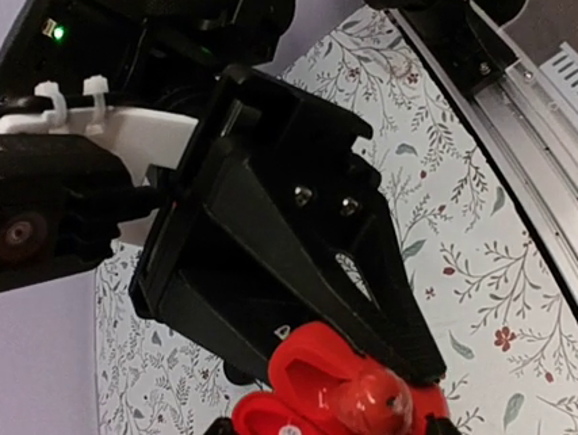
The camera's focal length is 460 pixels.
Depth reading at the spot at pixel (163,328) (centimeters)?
64.2 centimetres
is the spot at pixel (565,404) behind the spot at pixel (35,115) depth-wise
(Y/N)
Y
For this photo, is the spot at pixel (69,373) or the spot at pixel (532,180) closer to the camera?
the spot at pixel (532,180)
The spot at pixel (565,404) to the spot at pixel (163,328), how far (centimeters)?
52.9 centimetres
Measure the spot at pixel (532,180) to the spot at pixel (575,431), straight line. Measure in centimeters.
20.9 centimetres
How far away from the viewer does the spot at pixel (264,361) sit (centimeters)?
12.7 centimetres
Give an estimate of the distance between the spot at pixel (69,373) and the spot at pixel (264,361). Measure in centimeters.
75.7 centimetres
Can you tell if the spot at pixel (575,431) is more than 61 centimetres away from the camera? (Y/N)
N
